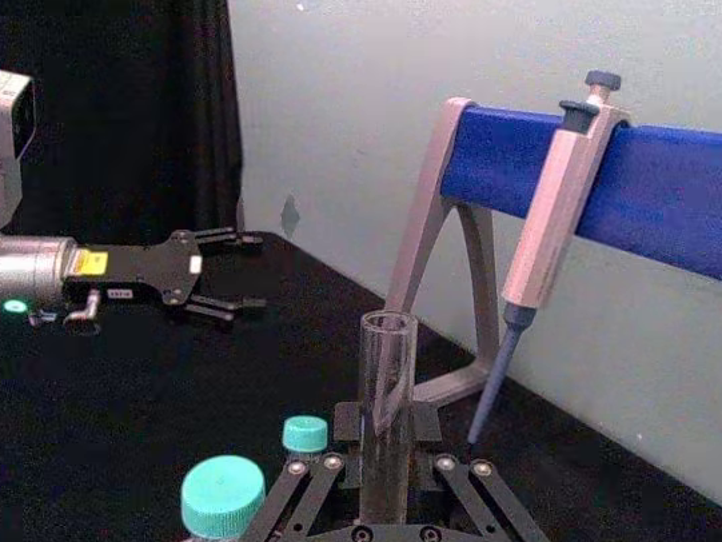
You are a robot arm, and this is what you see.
point (546, 395) camera range	50.6 cm.
farther from camera (point (519, 248) vs point (386, 385))	Point (519, 248).
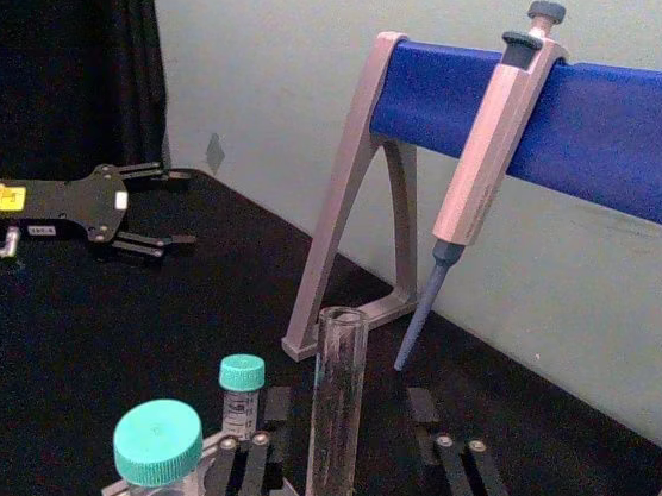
point (36, 401) camera range	34.9 cm.
farther from camera (point (398, 104) vs point (454, 13))	Point (454, 13).
